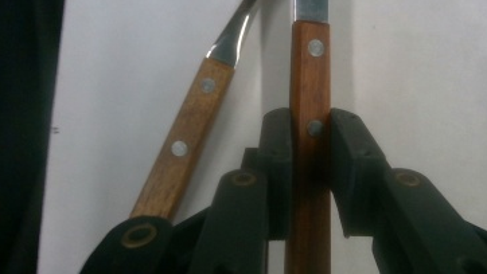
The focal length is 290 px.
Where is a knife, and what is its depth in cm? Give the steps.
Location: (310, 86)
Opposite edges: (291, 112), (328, 112)
Size in pixels = 328 - 291 = 37 px
Real size ≈ 1.2 cm
Distance from the camera = focal length × real size / size in pixels = 290 × 1.2 / 37 = 9.4 cm
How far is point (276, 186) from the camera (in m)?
0.071
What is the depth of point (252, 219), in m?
0.055
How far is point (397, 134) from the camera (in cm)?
13.5
